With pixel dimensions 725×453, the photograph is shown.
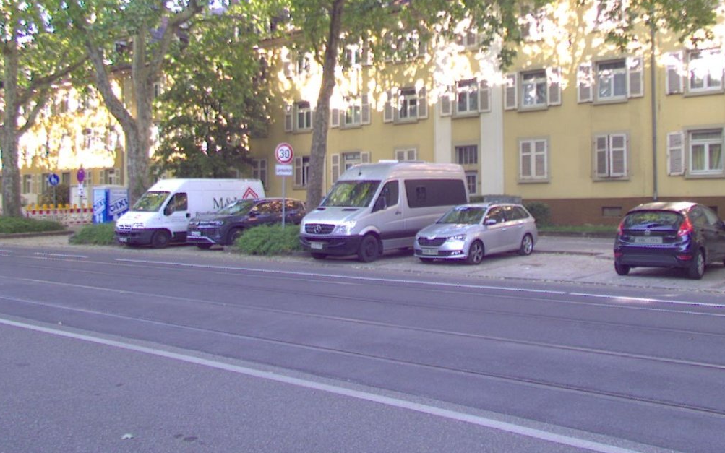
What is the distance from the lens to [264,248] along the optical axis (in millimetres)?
20808

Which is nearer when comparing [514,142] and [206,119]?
[514,142]

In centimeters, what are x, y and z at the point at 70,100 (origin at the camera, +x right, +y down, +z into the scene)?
(-2145, -901, 5345)

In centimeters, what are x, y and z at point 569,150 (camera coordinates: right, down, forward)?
(840, -298, 2882)

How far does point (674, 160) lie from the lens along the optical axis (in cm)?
2609

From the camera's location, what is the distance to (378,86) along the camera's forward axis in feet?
116

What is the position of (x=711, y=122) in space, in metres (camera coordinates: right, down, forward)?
(12.51, -3.61, 25.25)

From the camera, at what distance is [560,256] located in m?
19.5

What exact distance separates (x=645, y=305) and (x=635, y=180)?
738 inches

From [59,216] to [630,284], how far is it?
3737cm

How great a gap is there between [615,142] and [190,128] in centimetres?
2151

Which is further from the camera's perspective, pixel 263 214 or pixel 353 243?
pixel 263 214

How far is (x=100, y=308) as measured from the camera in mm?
10138

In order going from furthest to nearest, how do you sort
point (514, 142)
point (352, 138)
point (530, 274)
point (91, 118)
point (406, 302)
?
point (91, 118), point (352, 138), point (514, 142), point (530, 274), point (406, 302)

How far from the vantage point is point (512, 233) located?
61.3 ft

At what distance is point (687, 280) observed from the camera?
45.5ft

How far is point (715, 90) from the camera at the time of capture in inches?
995

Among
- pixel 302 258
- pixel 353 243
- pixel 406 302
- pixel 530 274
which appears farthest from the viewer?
pixel 302 258

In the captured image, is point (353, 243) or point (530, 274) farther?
point (353, 243)

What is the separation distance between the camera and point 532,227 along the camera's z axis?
63.8ft

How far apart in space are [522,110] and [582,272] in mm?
15501

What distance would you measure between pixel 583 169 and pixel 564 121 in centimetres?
210

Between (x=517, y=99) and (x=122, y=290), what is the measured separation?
21679 mm
